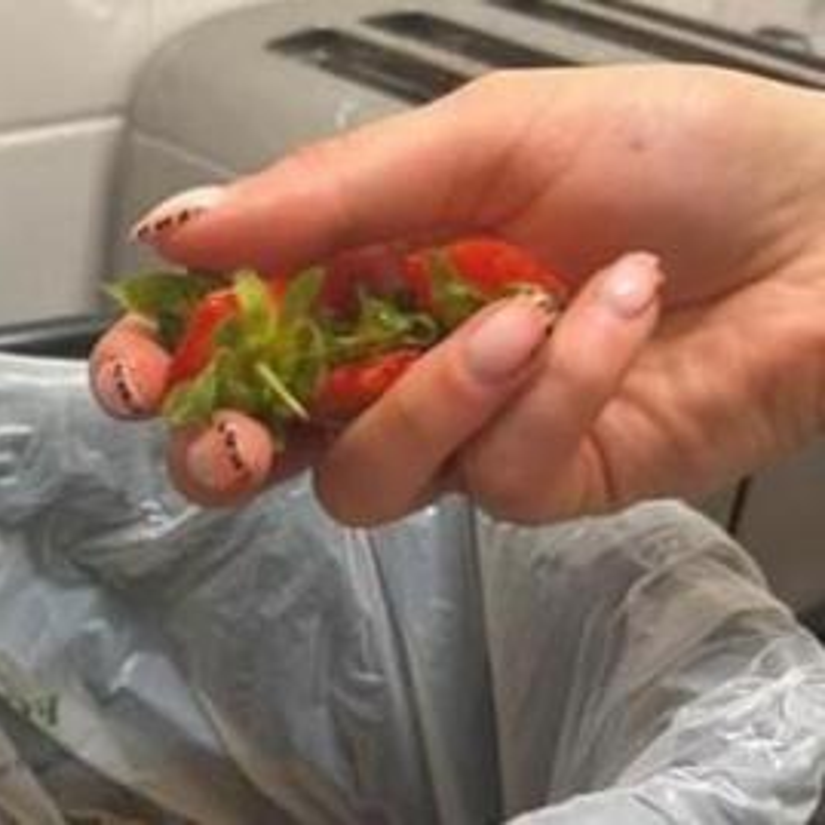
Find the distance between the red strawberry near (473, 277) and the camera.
20.9 in
